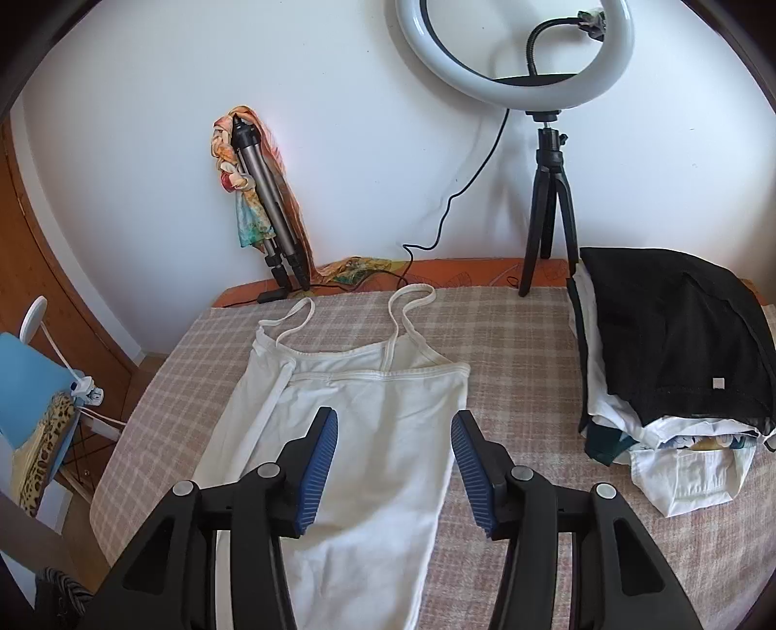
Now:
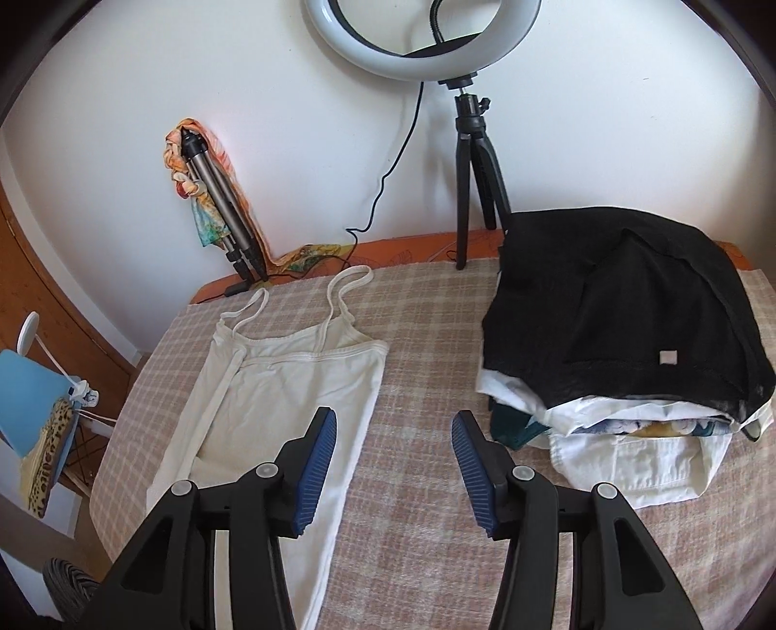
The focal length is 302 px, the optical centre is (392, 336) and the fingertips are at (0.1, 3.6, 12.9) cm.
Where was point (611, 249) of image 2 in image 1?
[675, 290]
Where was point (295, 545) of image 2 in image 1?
[381, 576]
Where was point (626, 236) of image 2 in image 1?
[685, 279]
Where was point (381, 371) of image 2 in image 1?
[466, 394]
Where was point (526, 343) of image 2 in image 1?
[631, 371]
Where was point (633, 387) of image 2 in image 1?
[696, 408]
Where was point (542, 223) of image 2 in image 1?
[614, 260]
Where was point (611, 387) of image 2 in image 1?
[682, 408]
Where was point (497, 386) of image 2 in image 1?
[607, 408]
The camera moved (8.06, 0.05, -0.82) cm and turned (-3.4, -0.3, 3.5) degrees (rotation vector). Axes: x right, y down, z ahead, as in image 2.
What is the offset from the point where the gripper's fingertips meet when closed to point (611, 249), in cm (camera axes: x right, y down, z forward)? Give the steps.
Match in image 1: (675, 290)
Lens distortion: too large to triangulate
Estimated depth ≈ 17.4 cm
Right of the camera ≈ 16.4 cm
Down from the camera ≈ -6.5 cm
Offset = (right, down, depth) - fingertips = (16.4, -6.5, 17.4) - (0.1, 3.6, 12.9) = (16.3, -10.1, 4.5) cm
Between the fingers? no
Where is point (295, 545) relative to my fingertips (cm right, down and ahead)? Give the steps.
Match in image 1: (381, 576)
Lens distortion: too large to triangulate
Estimated depth ≈ 18.6 cm
Right of the camera ≈ -7.6 cm
Down from the camera ≈ 16.6 cm
Offset = (right, down, depth) - fingertips = (-7.6, 16.6, 18.6) - (0.1, 3.6, 12.9) = (-7.7, 13.0, 5.7) cm
Between the fingers? no
